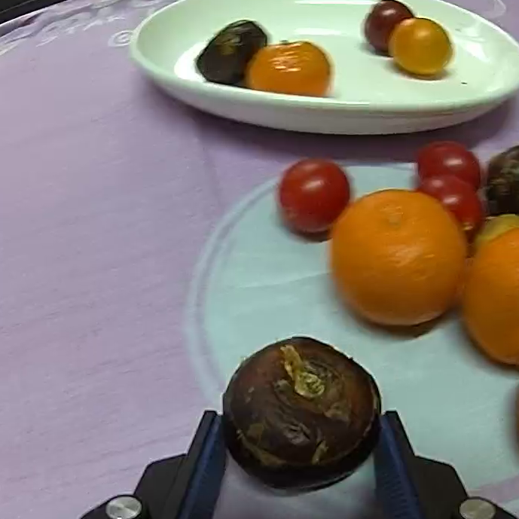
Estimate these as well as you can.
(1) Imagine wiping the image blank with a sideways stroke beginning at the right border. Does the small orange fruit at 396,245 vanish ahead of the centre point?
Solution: Yes.
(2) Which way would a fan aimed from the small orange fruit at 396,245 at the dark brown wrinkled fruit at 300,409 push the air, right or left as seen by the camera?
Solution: Left.
